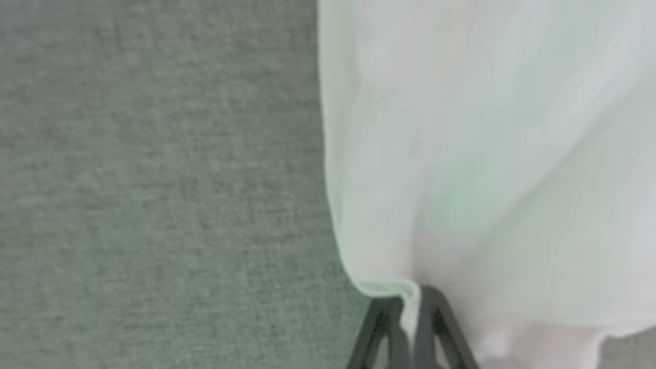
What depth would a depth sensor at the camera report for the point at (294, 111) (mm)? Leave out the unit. 96
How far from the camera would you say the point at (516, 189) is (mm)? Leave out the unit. 93
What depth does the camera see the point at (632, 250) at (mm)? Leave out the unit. 93
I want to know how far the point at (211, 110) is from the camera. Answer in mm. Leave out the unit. 97
